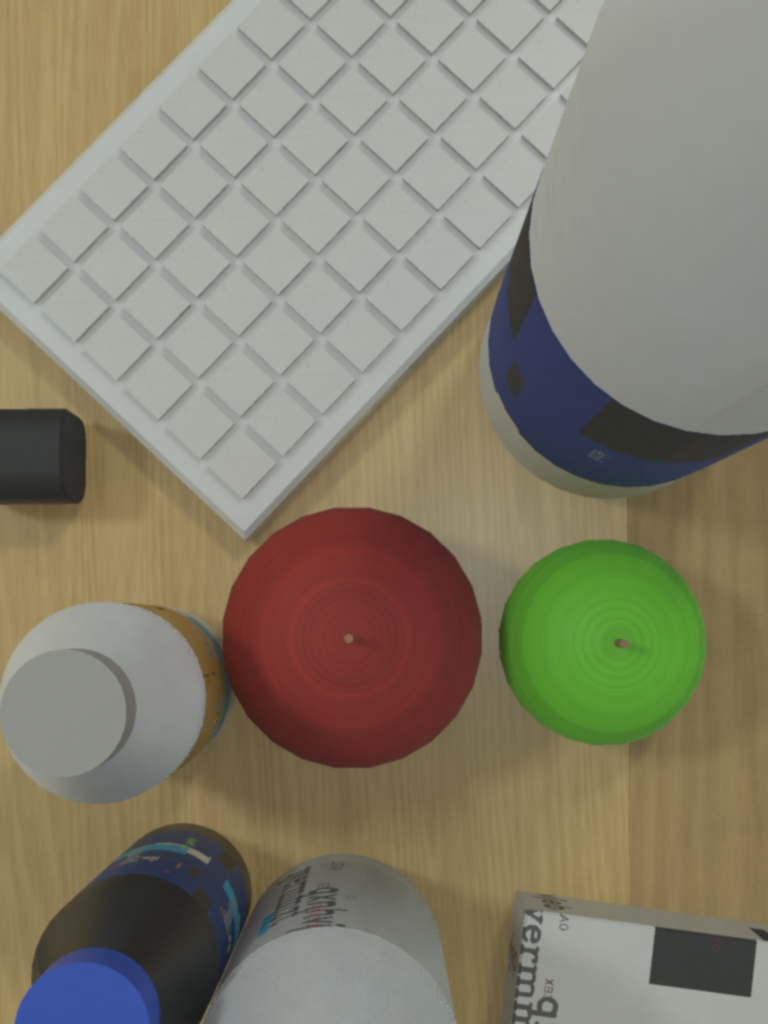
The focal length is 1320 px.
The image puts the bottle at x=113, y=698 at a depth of 313 mm.
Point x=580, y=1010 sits 405 mm from the camera.
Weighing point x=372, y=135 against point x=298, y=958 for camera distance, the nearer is point x=298, y=958.
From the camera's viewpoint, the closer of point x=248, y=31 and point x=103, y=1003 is point x=103, y=1003.
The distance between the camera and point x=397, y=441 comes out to 450 mm.
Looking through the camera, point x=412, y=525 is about 401 mm away.
